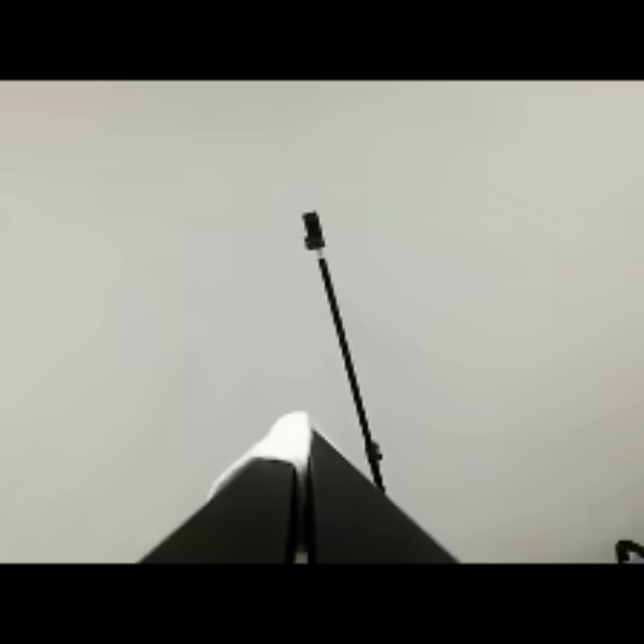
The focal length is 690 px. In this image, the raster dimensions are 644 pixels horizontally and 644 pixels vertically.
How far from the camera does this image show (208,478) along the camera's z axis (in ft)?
4.46

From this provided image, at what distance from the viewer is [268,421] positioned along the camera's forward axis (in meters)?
1.36

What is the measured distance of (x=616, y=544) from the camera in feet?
5.02

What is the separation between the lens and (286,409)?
1.36m
